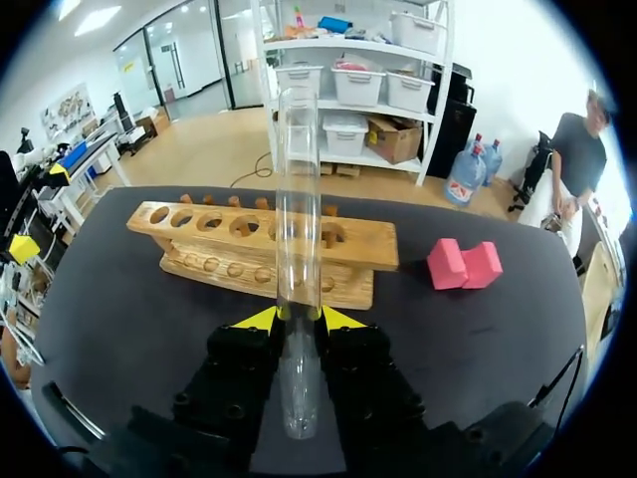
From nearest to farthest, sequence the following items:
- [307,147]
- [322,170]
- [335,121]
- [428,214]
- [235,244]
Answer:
[307,147] → [235,244] → [428,214] → [335,121] → [322,170]

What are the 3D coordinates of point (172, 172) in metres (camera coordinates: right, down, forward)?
(-1.412, -0.628, 1.852)

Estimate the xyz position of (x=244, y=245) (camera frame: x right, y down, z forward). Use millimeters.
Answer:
(-41, 9, 135)

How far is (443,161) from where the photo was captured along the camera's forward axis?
1.379 m

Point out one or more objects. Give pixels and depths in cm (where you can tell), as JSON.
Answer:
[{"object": "test tube", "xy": [297, 199], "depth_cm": 9.8}, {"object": "wooden rack", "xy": [260, 250], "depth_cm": 13.6}, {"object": "pink block", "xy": [465, 265]}]

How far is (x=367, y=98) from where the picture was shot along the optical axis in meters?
1.012

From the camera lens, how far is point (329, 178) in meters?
1.540

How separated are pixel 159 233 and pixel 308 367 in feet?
0.514

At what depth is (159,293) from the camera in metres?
0.198

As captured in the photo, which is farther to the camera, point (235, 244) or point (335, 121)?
point (335, 121)

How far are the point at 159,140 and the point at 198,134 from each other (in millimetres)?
875

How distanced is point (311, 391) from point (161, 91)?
469.9 cm

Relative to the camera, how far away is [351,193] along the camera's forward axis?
4.679ft

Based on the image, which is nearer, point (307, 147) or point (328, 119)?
point (307, 147)

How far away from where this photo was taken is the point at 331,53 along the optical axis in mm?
1177

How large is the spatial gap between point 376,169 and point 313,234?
5.498 feet

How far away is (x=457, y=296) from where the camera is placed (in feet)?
0.595

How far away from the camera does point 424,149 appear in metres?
1.286
